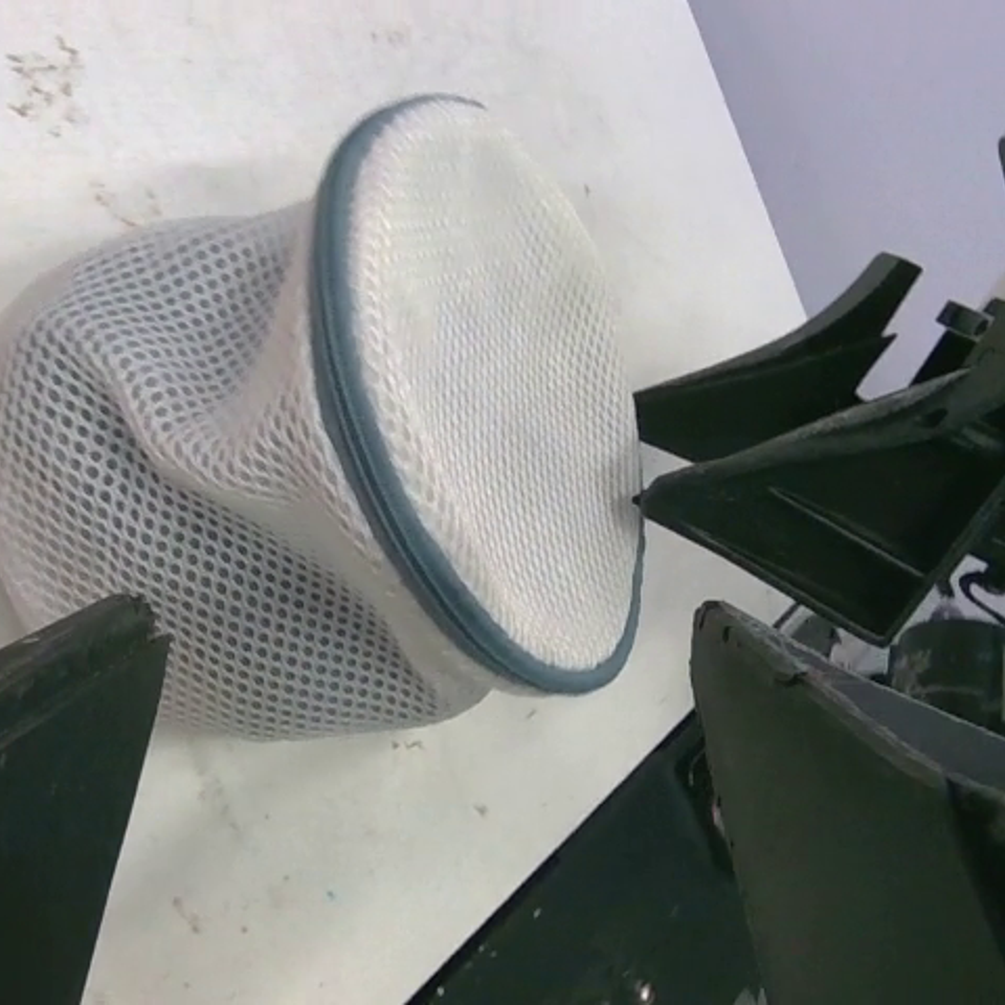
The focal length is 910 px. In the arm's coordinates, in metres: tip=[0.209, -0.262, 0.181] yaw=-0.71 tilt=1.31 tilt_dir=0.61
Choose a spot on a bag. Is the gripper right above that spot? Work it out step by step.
Bag: at (304, 413)
Going straight down, the gripper lands at: (47, 703)
Error right in the image ≈ -0.007 m (as if seen from straight overhead; perspective puts the point's pixel right of the landing spot)
Error up in the image ≈ 0.044 m
Image right, in the arm's axes = (cos(yaw), sin(yaw)) = (cos(-0.71), sin(-0.71)) = (0.758, -0.652)
Image up, in the arm's axes = (-sin(yaw), cos(yaw)) = (0.652, 0.758)
Move = error right · image right + error up · image up = -0.007 · (0.758, -0.652) + 0.044 · (0.652, 0.758) = (0.023, 0.038) m
Goal = tip + move = (0.209, -0.262) + (0.023, 0.038) = (0.232, -0.224) m
Distance to move = √(0.023² + 0.038²) = 0.044 m
Lined up (within 0.02 m)? 0.044 ≥ 0.02, so no
